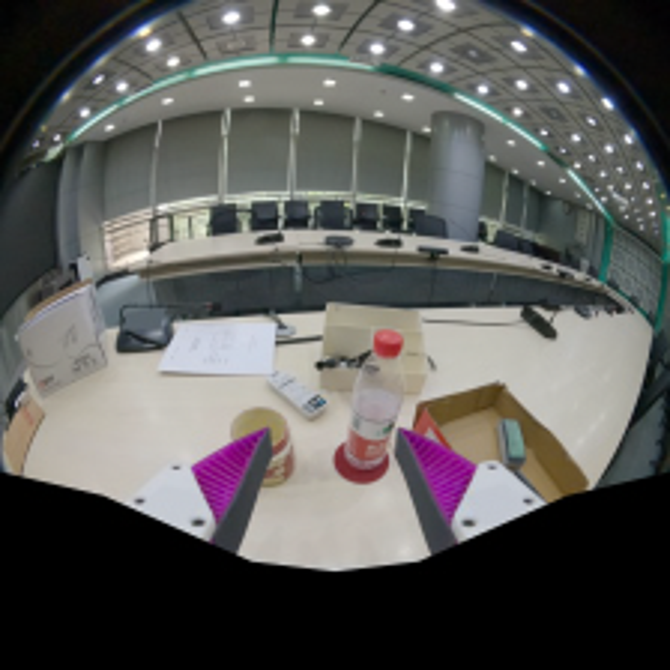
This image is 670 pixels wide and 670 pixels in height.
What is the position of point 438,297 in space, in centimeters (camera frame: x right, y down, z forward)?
(95.4, -33.8, 231.7)

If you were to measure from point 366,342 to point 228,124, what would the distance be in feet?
16.92

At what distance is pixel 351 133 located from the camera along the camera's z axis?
4209mm

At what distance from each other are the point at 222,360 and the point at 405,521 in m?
0.51

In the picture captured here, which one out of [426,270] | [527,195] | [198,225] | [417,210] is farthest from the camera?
[527,195]

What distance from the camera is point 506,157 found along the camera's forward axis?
3981 millimetres

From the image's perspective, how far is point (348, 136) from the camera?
422.9 cm

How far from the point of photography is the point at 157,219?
3560 millimetres

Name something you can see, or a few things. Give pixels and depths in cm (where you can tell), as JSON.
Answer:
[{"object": "open cardboard box", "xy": [474, 432], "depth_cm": 43.1}, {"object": "clear plastic bottle", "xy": [372, 408]}, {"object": "tabletop", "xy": [180, 420], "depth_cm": 41.5}]

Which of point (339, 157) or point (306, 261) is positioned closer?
point (306, 261)

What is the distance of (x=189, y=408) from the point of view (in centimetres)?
44.4

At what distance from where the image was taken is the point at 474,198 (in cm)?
341.8

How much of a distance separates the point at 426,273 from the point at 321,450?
2000 millimetres

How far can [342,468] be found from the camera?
36.9 centimetres

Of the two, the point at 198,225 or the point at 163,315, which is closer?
the point at 163,315

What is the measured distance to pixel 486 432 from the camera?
0.43m

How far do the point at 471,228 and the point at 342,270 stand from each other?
3.07 metres

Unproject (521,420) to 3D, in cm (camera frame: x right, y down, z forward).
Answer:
(37.2, 17.4, 40.3)
